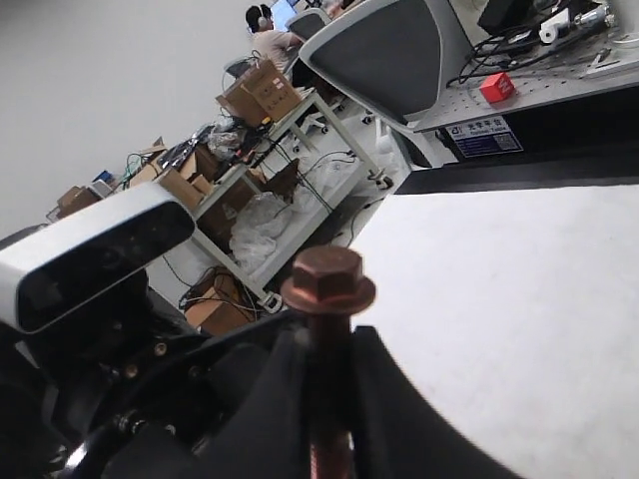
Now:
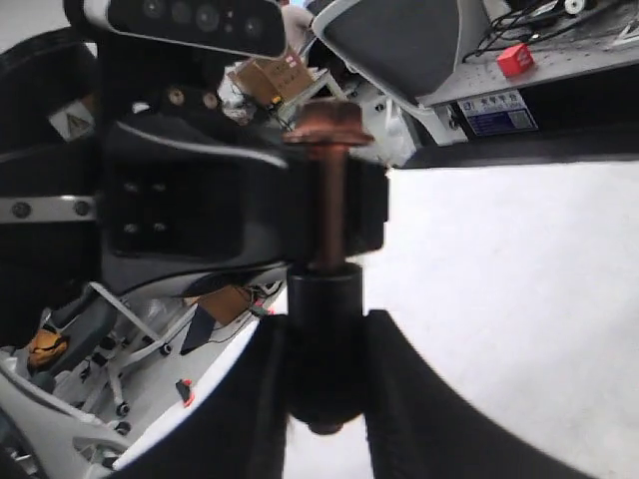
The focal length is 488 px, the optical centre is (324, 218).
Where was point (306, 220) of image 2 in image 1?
moved
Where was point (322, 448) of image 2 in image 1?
hidden
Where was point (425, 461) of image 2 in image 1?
on the gripper
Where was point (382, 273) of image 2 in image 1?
[386, 302]
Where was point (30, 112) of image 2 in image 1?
moved
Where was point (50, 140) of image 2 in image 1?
moved
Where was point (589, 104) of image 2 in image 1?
[569, 128]
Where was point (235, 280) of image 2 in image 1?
moved
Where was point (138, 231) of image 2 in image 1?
moved
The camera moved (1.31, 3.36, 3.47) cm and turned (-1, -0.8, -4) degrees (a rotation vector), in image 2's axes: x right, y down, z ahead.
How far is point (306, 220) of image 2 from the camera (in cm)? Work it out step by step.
In image 1: it moved, so can't triangulate
Depth ≈ 11.3 cm
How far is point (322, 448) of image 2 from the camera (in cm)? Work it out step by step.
In image 1: hidden, so can't triangulate
Depth ≈ 47.2 cm
